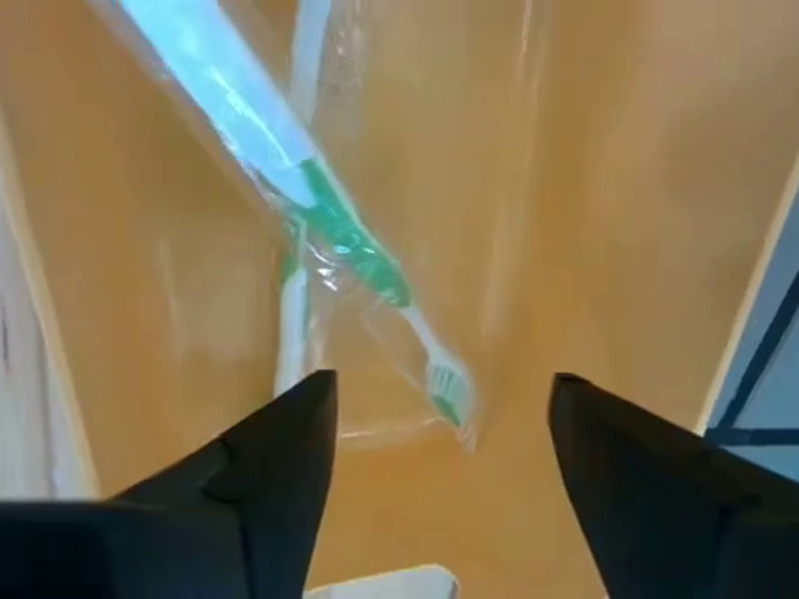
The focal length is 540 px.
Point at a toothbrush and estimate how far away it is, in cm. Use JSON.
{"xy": [182, 40], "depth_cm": 13.1}
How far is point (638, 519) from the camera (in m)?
0.07
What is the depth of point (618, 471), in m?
0.08
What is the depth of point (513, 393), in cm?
18.7
